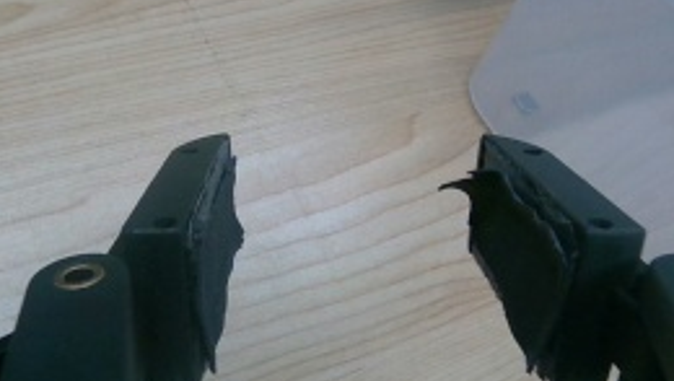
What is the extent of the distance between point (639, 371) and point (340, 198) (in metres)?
0.14

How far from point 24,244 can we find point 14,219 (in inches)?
0.40

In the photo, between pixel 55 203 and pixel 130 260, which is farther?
pixel 55 203

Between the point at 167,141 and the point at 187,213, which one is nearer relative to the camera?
the point at 187,213

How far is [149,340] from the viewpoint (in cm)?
8.0

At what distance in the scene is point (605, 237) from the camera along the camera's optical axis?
0.254 feet

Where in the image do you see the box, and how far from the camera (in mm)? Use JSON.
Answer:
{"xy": [659, 76], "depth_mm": 176}

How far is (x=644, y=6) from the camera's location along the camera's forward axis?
0.573 feet

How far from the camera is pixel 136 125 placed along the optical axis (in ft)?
0.67

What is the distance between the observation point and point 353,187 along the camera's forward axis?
0.21m

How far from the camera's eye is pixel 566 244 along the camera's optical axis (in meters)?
0.08

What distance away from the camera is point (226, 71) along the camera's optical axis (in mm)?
228

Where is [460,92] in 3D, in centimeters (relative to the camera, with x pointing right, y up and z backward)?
(5.5, 4.4, -25.5)

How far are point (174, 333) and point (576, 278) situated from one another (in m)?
0.06

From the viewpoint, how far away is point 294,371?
170 mm

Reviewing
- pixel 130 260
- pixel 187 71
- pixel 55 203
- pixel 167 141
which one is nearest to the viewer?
pixel 130 260

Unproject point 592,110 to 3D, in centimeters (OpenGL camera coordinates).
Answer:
(9.0, 2.8, -20.2)

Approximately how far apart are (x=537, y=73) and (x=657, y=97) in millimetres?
48
